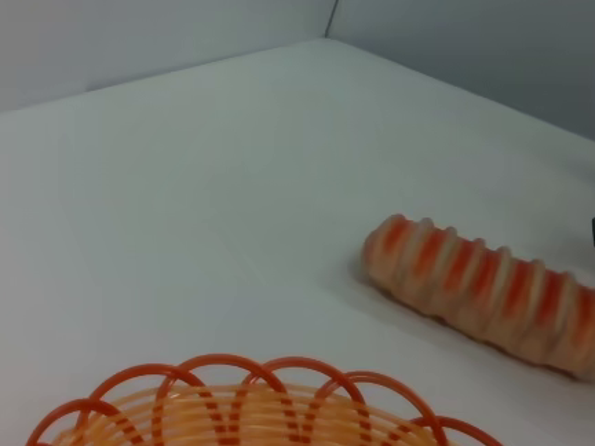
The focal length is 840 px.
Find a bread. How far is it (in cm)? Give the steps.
Location: (532, 310)
Opposite edges: (482, 341), (515, 259)
Apparent span = √((515 − 482)² + (341 − 259)²) = 88 px
Actual span ≈ 4.6 cm
Distance = focal length × actual span / apparent span = 840 × 4.6 / 88 = 43.9 cm
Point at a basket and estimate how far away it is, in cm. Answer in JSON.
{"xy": [185, 441], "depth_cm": 30.7}
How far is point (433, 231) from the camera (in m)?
0.451
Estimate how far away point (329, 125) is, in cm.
66.6
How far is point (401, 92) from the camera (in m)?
0.784
